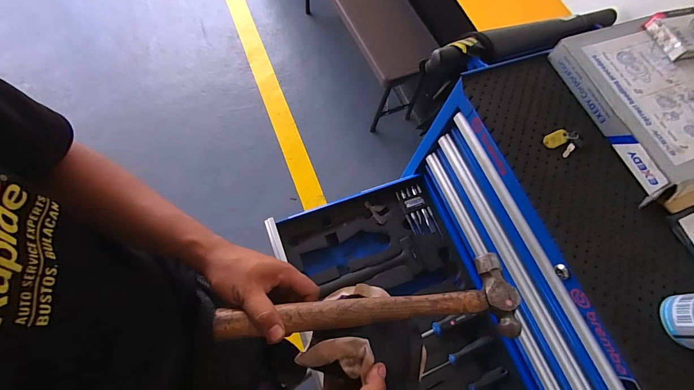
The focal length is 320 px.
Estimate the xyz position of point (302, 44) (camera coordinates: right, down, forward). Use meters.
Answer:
(-0.245, -0.822, 1.746)

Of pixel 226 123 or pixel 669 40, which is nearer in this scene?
pixel 669 40

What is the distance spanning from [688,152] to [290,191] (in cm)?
124.6

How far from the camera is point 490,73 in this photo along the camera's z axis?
1.759ft

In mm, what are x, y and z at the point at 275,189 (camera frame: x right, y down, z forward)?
(-325, -24, 1453)

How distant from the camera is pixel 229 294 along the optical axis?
13.45 inches

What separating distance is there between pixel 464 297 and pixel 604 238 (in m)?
0.247

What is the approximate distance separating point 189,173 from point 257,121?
40.8cm

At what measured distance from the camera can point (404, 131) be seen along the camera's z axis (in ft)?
5.231

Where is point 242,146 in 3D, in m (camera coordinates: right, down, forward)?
(-0.497, -0.233, 1.525)

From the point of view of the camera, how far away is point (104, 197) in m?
0.339

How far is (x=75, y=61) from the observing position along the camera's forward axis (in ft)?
5.341

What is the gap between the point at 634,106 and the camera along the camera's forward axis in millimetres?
484

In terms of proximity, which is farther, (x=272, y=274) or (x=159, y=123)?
(x=159, y=123)

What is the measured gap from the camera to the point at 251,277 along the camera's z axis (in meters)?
0.347

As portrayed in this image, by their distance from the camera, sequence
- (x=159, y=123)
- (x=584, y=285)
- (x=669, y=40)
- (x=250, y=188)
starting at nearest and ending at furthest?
(x=584, y=285)
(x=669, y=40)
(x=250, y=188)
(x=159, y=123)

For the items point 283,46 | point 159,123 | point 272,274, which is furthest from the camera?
point 283,46

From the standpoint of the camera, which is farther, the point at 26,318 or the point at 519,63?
the point at 519,63

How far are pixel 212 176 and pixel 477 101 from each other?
4.216 feet

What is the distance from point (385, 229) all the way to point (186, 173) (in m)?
1.153

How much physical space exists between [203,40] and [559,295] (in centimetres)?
190.5

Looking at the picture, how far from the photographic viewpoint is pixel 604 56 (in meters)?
0.522

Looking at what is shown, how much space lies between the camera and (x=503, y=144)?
48.8cm
